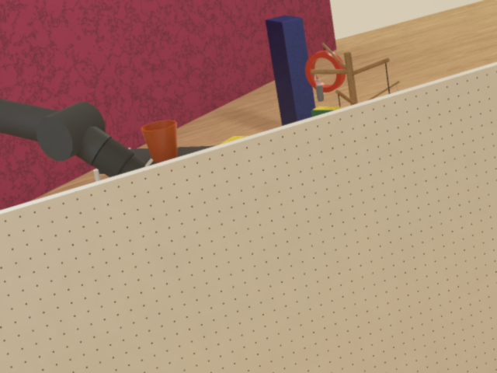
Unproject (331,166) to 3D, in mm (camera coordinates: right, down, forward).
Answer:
(161, -39, 2046)

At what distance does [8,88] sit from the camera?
5.079 m

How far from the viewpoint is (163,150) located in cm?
246.9

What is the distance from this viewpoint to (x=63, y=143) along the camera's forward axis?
1979 mm

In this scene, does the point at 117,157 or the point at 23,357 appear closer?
the point at 23,357

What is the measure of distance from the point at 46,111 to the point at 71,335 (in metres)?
0.451

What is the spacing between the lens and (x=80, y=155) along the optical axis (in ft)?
6.573

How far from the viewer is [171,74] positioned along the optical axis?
6052 millimetres

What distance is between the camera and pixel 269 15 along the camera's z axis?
22.372 ft

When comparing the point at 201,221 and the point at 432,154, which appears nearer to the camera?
the point at 201,221

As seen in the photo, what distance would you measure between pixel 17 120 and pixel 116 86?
3656 millimetres

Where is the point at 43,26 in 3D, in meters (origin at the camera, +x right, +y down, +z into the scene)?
(-1.021, -0.800, 5.240)

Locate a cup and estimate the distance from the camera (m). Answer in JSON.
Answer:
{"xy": [161, 140], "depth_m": 2.457}

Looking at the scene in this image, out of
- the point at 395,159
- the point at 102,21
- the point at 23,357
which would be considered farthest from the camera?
the point at 102,21

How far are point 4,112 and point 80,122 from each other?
200 mm

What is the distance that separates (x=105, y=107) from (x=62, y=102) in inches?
12.37

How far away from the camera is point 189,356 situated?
78.32 inches

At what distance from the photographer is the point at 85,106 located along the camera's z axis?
79.79 inches
